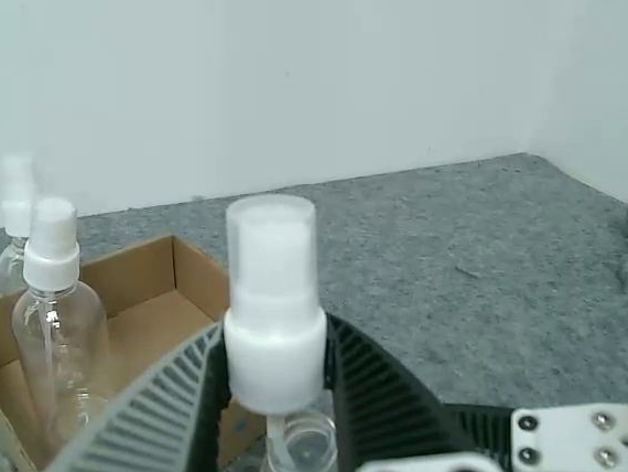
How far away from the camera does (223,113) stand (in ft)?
1.657

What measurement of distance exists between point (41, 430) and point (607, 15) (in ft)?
2.482

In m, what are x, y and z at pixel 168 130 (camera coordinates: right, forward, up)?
(-0.143, 0.486, 0.103)

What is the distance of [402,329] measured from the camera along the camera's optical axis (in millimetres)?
385

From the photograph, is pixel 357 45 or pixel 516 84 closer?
pixel 357 45

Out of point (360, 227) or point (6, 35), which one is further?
point (360, 227)

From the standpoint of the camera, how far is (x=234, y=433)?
0.258 m

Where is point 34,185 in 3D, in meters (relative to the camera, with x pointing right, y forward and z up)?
(-0.139, 0.245, 0.025)

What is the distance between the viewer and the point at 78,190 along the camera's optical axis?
1.541 ft

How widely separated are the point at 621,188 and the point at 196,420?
0.741m

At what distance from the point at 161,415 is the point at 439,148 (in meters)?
0.658

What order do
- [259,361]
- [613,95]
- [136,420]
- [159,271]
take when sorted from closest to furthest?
[136,420]
[259,361]
[159,271]
[613,95]

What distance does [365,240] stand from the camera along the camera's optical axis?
48.6 centimetres

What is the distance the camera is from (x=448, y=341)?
379 millimetres

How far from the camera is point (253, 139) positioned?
53.8 centimetres

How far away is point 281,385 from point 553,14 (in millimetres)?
729

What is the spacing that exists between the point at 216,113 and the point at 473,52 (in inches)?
13.59

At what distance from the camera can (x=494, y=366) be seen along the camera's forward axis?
1.190 feet

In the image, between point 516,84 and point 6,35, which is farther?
point 516,84

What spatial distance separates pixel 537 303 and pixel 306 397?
1.210 feet

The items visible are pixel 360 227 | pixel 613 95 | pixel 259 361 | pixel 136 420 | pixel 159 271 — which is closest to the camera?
pixel 136 420

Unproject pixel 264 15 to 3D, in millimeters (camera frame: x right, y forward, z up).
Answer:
(-47, 476, 208)

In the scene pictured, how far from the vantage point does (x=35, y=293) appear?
0.230 meters
